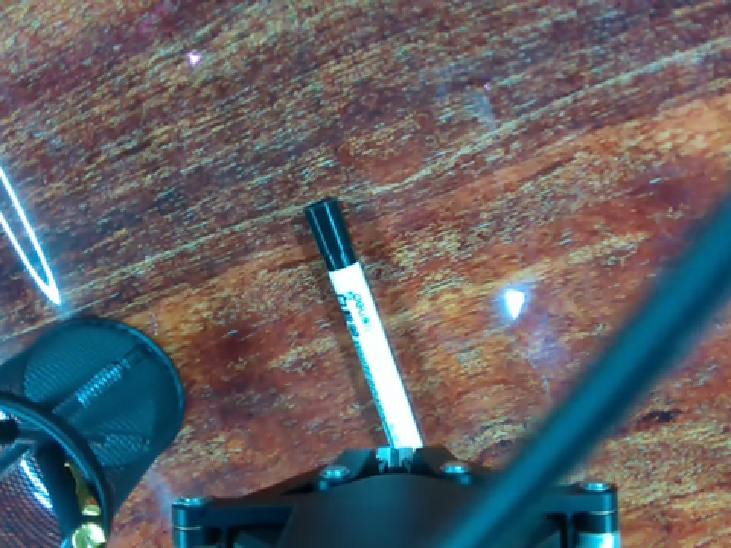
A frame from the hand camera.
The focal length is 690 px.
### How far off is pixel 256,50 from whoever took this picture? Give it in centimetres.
30.5

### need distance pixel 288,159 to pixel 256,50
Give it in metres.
0.048

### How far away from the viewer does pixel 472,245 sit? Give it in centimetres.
31.8

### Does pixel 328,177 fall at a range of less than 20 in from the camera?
yep

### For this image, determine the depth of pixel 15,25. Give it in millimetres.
314

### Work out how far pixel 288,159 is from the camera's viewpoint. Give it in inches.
12.5

